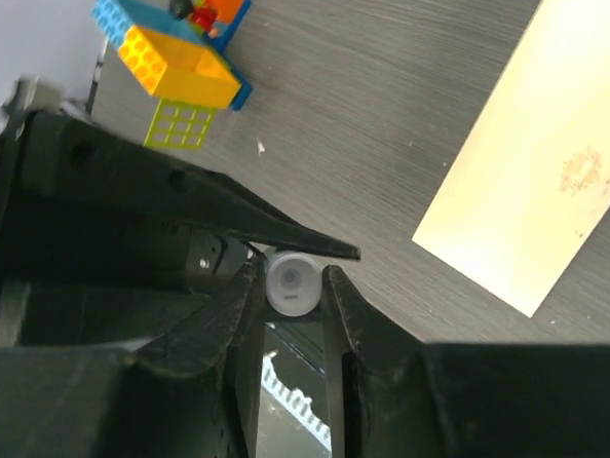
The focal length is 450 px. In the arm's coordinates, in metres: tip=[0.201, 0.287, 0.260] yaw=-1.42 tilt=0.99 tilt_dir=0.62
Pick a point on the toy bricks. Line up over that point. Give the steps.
Toy bricks: pixel (169, 58)
Going straight down, the gripper lands at: (477, 230)
Offset right in the picture ≈ -0.245 m
Offset up in the picture ≈ 0.154 m
Picture right, in the arm's axes = (cos(yaw), sin(yaw)) = (cos(-1.42), sin(-1.42)) = (0.150, -0.989)
Picture up, in the arm's axes = (-sin(yaw), cos(yaw)) = (0.989, 0.150)
Move = offset right × picture right + offset up × picture up = -0.245 × (0.150, -0.989) + 0.154 × (0.989, 0.150) = (0.116, 0.265) m
New position = tip + move = (0.201, 0.287) + (0.116, 0.265) = (0.317, 0.552) m
Length of the move = √(0.116² + 0.265²) = 0.289 m
Already lined up (within 0.02 m)? 0.289 ≥ 0.02, so no
